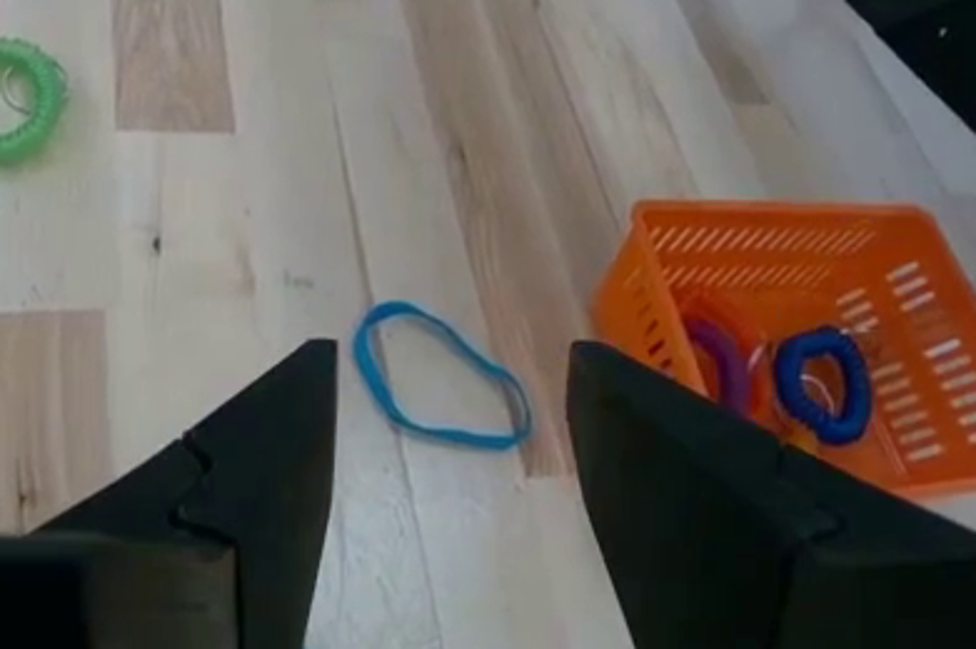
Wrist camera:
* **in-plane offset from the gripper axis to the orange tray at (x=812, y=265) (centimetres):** right: 17.6, down: 7.9
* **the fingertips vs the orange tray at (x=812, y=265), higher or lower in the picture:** lower
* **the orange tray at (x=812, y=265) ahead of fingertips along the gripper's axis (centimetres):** 22.7
